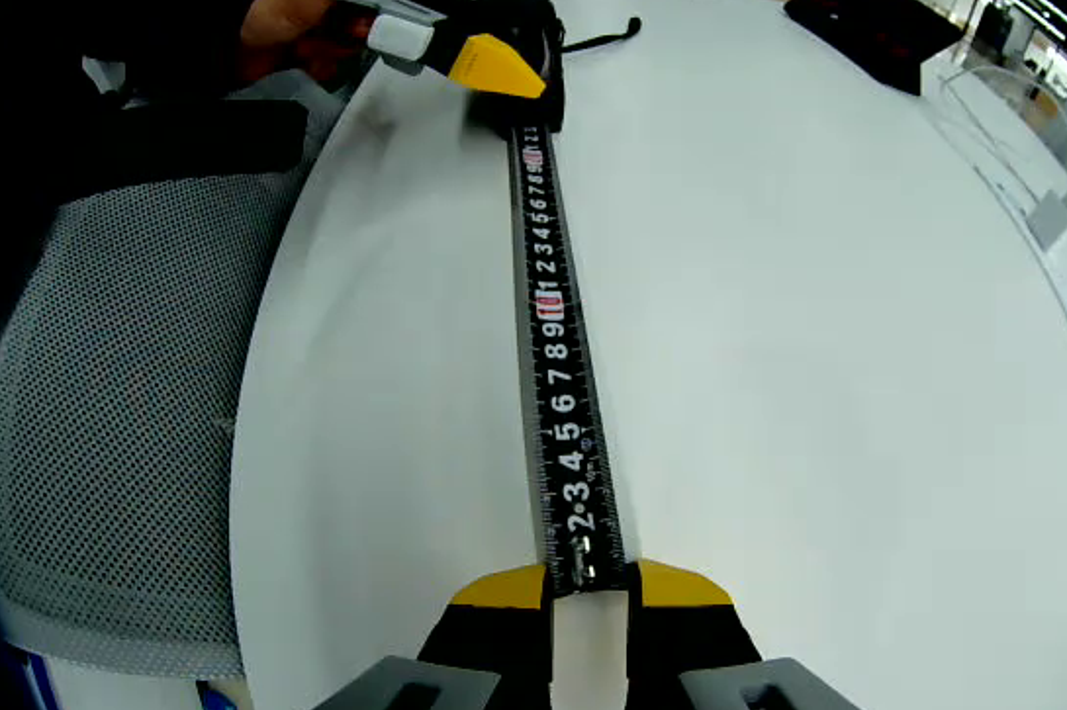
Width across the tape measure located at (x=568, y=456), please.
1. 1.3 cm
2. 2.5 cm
2
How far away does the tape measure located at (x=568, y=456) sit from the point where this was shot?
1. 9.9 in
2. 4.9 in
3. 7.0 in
2
